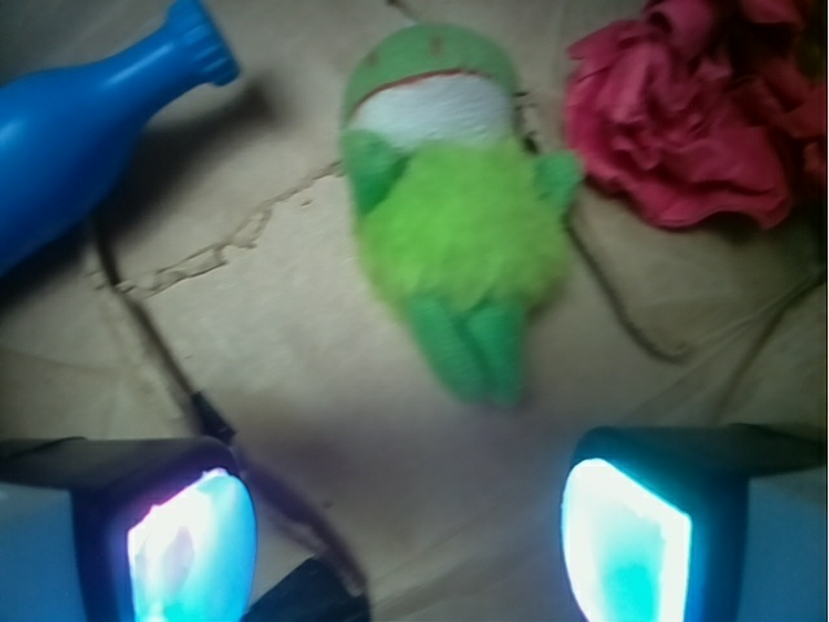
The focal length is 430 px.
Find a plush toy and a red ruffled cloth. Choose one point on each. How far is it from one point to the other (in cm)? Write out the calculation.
Plush toy: at (461, 240), depth: about 7.5 cm
Red ruffled cloth: at (694, 115), depth: about 7.6 cm
Gap across the image: about 5.2 cm
Depth gap = 7.6 - 7.5 = 0.1 cm
Total distance = sqrt(gap across the image^2 + depth gap^2) = sqrt(5.2^2 + 0.1^2) = 5.2 cm
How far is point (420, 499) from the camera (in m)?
0.104
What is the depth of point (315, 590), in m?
0.101
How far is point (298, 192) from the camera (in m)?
0.105
